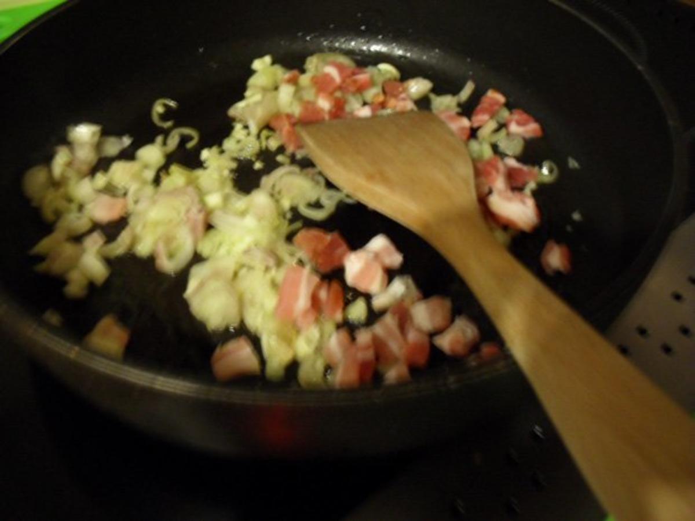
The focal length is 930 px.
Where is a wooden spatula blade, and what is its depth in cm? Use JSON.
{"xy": [396, 164], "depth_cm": 30.3}
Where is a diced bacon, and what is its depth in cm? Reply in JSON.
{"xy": [296, 296], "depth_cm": 28.7}
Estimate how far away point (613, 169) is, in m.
0.336
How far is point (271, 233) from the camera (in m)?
0.312
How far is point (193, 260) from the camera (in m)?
0.308
